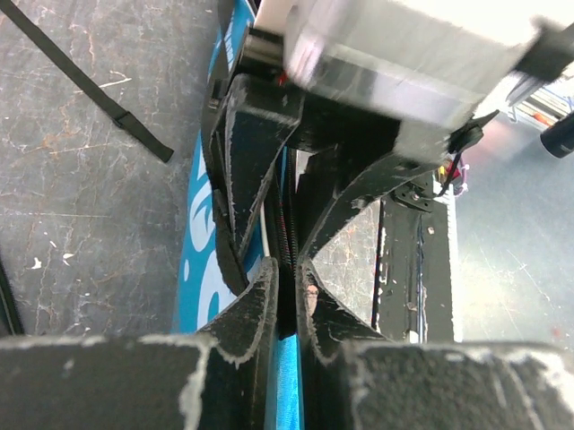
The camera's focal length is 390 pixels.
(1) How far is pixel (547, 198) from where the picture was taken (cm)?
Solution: Pixel (547, 198) sits about 71.8 cm away.
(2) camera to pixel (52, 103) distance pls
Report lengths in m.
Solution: That's 0.429 m.
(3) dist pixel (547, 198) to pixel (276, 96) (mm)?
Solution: 776 mm
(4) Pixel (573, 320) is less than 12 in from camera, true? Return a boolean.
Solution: False
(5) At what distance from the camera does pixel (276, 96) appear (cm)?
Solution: About 11.9 cm from the camera.
